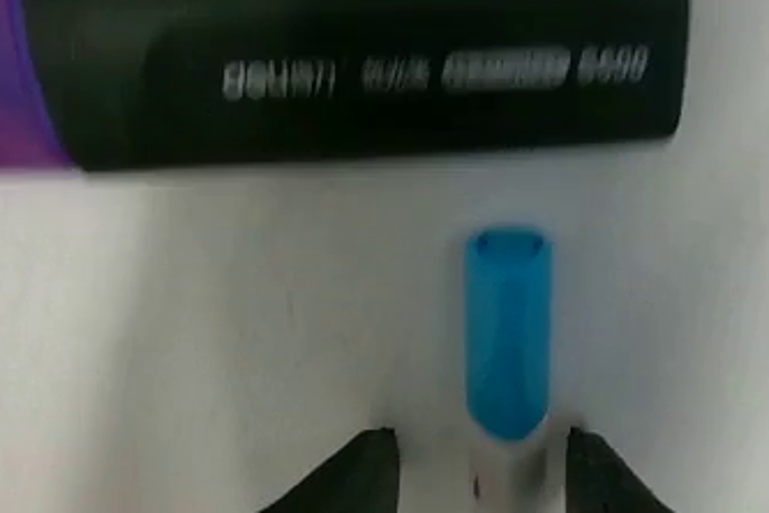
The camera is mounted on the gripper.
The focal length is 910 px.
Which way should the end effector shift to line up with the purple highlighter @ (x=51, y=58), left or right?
Confirmed: left.
